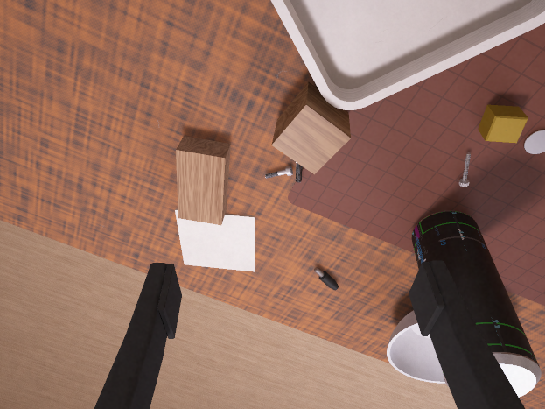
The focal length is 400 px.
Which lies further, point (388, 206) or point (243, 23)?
point (388, 206)

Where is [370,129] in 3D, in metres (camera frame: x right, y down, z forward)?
(0.071, -0.055, 0.287)

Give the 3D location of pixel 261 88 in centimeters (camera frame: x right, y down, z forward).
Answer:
(-0.8, -8.1, 27.8)

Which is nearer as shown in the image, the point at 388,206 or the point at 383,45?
the point at 383,45

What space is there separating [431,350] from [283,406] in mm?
2055

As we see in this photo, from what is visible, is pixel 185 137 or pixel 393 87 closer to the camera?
pixel 393 87

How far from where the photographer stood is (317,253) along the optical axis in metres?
0.374

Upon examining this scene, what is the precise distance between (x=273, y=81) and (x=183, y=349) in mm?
1926

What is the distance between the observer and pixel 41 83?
0.294 meters

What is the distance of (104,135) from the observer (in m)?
0.316

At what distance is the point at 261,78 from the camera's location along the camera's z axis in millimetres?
273

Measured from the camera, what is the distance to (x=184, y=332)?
1864 mm

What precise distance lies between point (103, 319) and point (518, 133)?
6.449ft

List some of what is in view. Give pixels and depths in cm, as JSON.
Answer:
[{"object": "can", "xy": [478, 291], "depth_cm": 25.7}, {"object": "block", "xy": [202, 179], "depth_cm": 30.7}, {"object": "coin", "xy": [538, 141], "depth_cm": 27.7}, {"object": "bolt", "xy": [298, 172], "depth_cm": 31.1}, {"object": "cube", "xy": [311, 130], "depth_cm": 25.2}]

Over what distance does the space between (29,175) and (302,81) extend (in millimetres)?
257

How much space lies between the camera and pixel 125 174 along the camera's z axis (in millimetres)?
339

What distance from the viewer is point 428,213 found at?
0.329 meters

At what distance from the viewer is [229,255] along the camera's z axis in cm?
38.5
